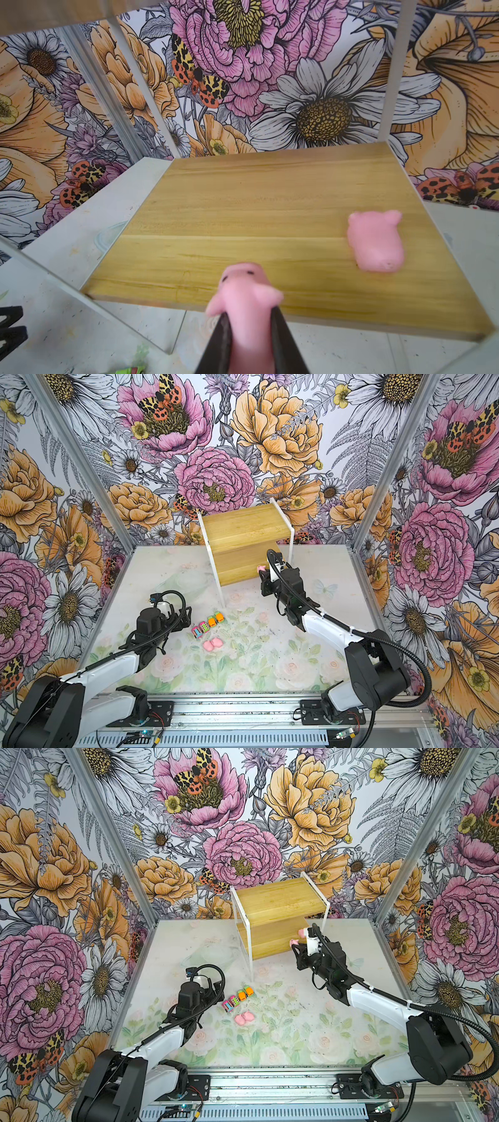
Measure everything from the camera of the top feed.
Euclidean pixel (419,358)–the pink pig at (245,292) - 276 millimetres
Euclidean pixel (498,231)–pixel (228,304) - 452 millimetres
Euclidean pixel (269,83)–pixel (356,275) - 371 millimetres
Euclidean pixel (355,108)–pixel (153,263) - 382 millimetres
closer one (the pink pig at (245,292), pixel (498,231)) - the pink pig at (245,292)
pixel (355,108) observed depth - 373 millimetres
